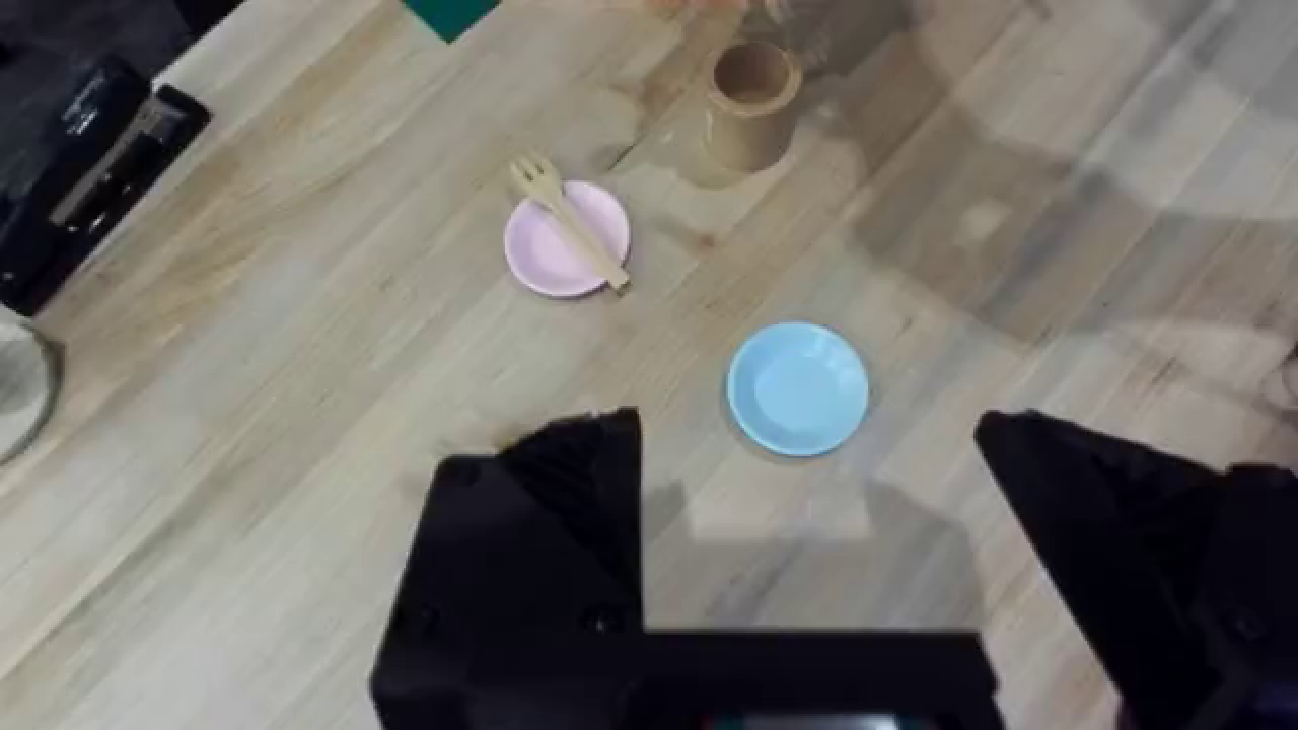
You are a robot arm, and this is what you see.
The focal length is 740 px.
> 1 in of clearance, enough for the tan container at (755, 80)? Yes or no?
No
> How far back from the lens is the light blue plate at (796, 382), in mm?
The distance from the camera to the light blue plate at (796, 382) is 429 mm.
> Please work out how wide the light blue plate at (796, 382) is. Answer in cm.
The real width of the light blue plate at (796, 382) is roughly 8.0 cm.
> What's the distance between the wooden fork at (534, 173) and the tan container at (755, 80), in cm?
The segment joining the wooden fork at (534, 173) and the tan container at (755, 80) has a length of 14.9 cm.
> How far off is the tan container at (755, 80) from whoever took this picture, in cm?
From where the picture was taken, the tan container at (755, 80) is about 45.6 cm away.
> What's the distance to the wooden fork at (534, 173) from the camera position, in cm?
From where the picture was taken, the wooden fork at (534, 173) is about 46.9 cm away.
